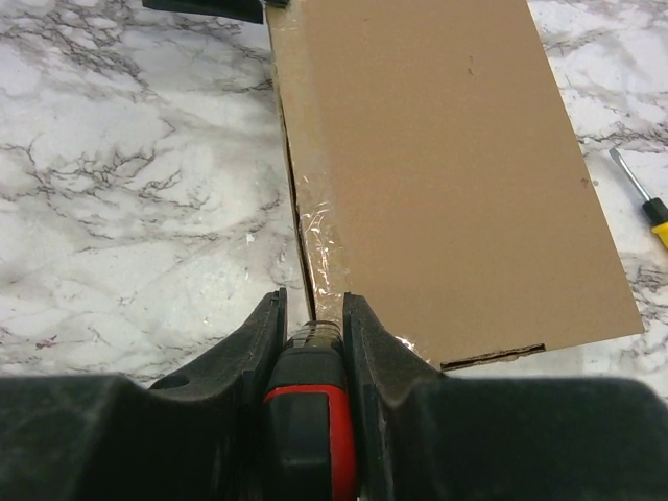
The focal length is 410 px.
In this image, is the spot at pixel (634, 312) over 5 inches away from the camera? yes
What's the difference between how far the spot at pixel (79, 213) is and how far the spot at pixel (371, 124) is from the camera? approximately 2 inches
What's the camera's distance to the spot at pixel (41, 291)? approximately 11 inches
